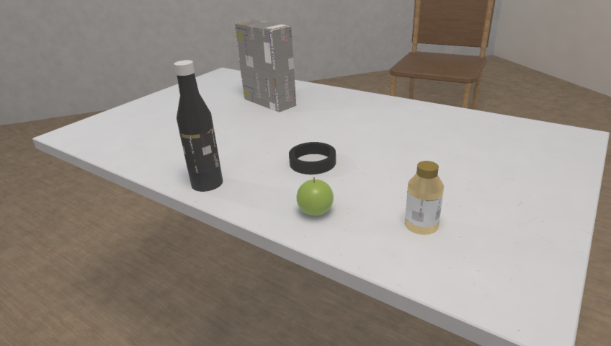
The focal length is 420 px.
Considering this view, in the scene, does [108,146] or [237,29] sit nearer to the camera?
[108,146]

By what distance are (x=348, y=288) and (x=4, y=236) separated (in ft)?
5.129

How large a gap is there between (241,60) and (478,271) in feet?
2.688

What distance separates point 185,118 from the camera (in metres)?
0.706

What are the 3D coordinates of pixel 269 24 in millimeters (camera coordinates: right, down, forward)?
(-89, -370, 1050)

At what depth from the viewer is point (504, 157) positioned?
2.720ft

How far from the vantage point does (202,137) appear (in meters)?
0.725

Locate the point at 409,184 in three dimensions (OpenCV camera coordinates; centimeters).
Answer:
(15.4, 1.8, 62.0)

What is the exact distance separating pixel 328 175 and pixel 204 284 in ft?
3.159

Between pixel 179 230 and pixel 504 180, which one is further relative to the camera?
pixel 179 230

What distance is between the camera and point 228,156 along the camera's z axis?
892mm

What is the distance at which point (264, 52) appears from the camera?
3.425ft

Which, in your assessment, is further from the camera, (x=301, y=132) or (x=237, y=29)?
(x=237, y=29)

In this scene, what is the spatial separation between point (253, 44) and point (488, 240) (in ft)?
2.404

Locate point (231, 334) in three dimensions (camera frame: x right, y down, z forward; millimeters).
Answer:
(-240, 524, 1367)

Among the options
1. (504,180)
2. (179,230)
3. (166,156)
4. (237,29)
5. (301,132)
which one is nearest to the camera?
(504,180)

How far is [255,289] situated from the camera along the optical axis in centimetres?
153.2

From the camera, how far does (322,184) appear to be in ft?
2.212

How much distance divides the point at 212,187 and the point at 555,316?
563 mm

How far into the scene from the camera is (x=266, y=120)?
1.051 meters

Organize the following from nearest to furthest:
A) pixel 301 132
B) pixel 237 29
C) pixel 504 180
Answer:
1. pixel 504 180
2. pixel 301 132
3. pixel 237 29

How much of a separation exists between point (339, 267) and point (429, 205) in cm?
16.0

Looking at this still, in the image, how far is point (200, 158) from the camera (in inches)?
29.19
